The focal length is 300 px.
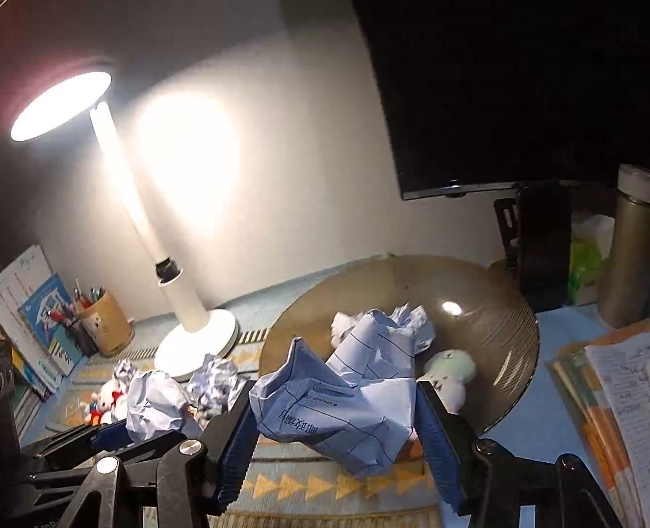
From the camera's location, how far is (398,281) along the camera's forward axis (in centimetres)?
37.9

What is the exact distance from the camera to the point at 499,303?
0.277 meters

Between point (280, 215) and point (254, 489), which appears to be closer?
point (254, 489)

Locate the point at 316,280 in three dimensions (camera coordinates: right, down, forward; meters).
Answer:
(-0.014, 0.027, 0.486)

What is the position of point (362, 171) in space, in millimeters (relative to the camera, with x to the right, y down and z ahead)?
(50, -129, 406)

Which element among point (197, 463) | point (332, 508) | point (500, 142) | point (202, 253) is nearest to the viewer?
point (197, 463)

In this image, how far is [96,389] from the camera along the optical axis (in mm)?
419

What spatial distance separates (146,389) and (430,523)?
232mm

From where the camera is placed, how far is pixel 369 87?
1.149 ft

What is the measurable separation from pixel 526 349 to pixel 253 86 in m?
0.441

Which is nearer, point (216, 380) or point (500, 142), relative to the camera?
point (500, 142)

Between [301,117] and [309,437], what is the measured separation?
15.24 inches

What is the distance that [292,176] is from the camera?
418 millimetres

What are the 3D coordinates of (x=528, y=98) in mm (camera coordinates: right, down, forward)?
(201, -180, 224)

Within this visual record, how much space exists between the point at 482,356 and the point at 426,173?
199 millimetres

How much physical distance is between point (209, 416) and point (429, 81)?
0.424m

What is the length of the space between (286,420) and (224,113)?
0.415m

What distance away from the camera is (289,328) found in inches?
13.19

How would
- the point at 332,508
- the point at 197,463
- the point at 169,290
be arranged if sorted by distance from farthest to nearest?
the point at 169,290 → the point at 332,508 → the point at 197,463

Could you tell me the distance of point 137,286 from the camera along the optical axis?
53.2 centimetres

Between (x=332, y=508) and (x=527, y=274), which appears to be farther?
(x=527, y=274)

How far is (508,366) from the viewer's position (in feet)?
0.715

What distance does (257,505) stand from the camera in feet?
0.665
